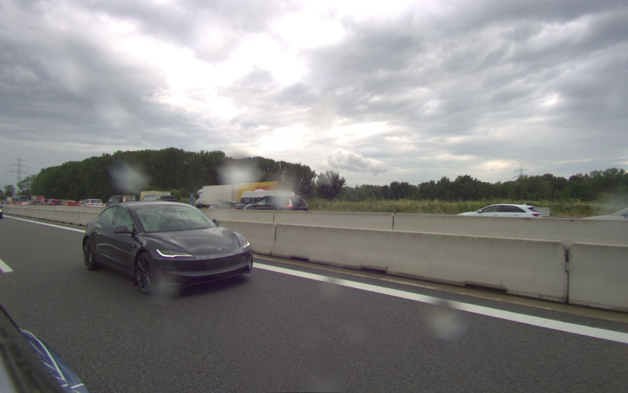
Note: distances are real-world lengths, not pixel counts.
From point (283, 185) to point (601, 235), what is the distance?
3149cm

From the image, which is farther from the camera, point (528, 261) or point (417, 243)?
point (417, 243)

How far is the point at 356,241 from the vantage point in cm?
682

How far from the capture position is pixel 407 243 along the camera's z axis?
611cm

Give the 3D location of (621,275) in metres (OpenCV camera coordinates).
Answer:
(4.03, 1.00, 4.21)

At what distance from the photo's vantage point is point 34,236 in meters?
14.1

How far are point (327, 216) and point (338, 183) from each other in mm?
58450

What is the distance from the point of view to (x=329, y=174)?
71662mm

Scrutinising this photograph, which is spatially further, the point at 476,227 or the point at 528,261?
the point at 476,227

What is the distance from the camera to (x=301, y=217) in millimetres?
13899

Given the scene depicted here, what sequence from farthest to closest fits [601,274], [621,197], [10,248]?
[621,197] > [10,248] > [601,274]

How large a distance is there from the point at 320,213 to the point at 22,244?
35.3 ft

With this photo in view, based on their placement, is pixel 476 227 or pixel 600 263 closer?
pixel 600 263

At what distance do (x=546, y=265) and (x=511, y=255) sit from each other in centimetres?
45

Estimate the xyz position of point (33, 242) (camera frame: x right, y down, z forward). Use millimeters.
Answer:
(-10177, 1687, 12063)

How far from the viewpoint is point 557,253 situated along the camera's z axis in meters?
4.64

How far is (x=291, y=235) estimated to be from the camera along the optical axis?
26.7 ft

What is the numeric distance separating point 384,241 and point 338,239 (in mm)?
1129

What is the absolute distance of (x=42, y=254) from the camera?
9006 mm

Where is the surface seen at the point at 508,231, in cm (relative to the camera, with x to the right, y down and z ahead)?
(538, 95, 881)

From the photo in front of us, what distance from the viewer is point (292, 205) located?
1722 cm

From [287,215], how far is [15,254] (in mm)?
9020

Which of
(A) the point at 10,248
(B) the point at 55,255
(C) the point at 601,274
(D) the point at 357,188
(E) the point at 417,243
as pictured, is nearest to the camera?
(C) the point at 601,274
